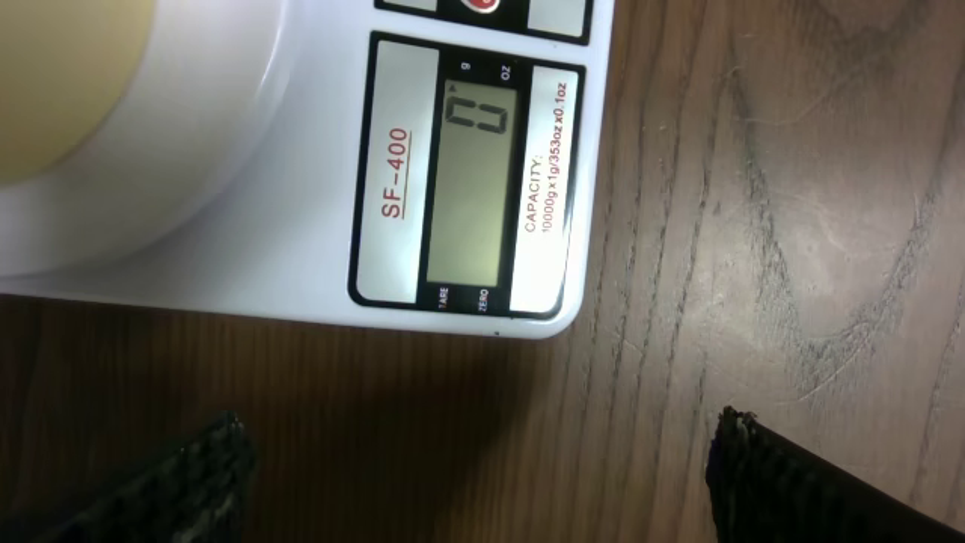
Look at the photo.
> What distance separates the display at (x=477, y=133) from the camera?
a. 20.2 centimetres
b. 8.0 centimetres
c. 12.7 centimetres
c
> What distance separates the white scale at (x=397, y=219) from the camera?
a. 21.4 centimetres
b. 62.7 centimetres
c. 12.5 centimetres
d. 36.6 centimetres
c
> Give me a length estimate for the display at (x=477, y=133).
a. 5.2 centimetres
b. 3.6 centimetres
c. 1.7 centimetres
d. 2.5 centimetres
a
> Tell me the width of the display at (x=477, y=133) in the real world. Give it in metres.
0.019 metres
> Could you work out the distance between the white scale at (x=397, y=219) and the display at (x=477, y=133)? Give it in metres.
0.030 metres
